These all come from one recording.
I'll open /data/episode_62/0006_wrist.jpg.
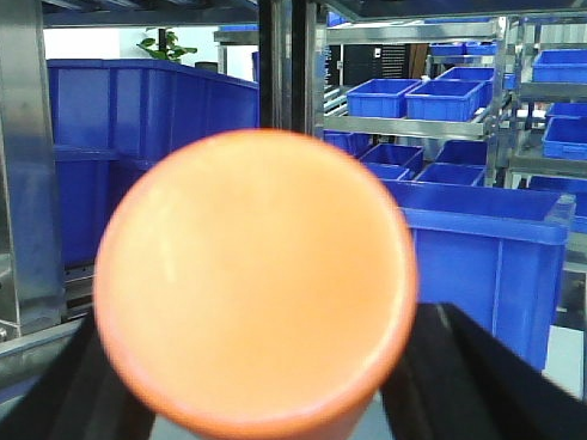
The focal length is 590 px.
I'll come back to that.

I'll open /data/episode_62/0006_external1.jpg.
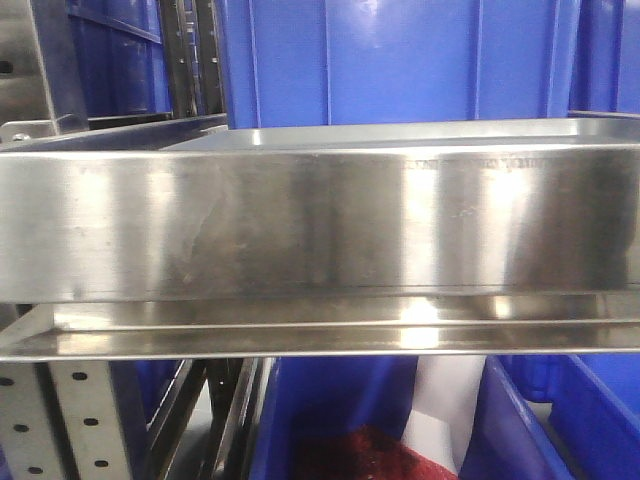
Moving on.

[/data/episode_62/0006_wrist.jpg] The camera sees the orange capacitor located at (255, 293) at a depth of 8.0 cm.
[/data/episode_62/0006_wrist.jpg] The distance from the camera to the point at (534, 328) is 51.0 cm.
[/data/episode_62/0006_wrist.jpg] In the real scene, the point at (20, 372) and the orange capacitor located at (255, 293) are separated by 52.0 cm, point to point.
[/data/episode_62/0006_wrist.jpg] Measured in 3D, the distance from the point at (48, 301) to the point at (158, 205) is 53.8 cm.
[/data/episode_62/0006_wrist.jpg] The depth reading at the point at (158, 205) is 8.4 cm.
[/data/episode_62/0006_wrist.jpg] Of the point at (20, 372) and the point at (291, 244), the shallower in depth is the point at (291, 244).
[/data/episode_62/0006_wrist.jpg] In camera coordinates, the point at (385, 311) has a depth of 7.9 cm.
